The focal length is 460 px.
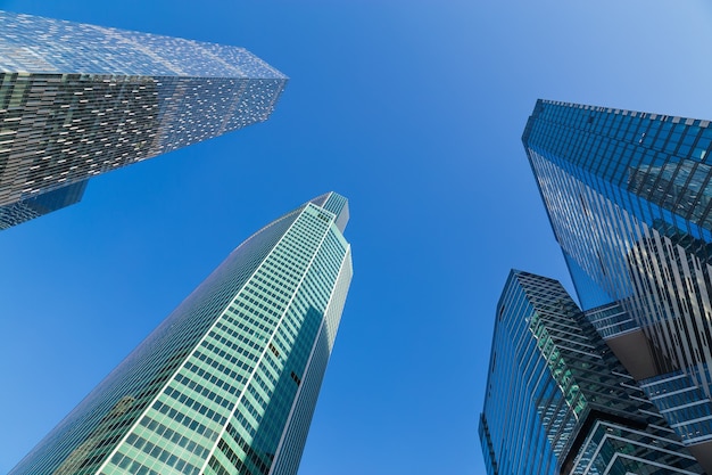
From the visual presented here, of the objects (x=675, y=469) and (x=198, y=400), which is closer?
(x=675, y=469)

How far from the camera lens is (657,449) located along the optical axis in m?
57.3

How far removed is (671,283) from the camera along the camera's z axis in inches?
2489

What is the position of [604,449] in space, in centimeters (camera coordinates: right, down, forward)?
(3187, 2713, 5897)

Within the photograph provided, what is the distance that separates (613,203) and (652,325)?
21.0 meters

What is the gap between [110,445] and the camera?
67.3 metres

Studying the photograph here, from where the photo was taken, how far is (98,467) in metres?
62.5

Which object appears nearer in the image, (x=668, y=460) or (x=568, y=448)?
(x=668, y=460)

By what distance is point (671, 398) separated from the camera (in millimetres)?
63469

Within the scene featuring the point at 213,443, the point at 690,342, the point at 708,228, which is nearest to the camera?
the point at 708,228

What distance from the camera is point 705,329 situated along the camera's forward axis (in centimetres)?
5644

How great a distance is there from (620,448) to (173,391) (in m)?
67.6

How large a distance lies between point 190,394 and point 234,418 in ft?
28.4

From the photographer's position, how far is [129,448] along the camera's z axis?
2611 inches

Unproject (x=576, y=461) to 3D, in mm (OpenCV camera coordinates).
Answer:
(31077, 31639, 64938)

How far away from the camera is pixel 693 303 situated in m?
58.1

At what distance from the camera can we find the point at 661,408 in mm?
64375

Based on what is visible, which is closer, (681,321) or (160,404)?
(681,321)

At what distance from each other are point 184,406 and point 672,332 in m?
76.6

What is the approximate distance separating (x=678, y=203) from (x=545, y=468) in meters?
47.2

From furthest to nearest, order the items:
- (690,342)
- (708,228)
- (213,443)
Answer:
(213,443) → (690,342) → (708,228)

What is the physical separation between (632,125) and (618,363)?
135 ft

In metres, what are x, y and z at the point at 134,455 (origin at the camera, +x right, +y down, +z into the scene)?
(-31.57, 31.00, 65.62)
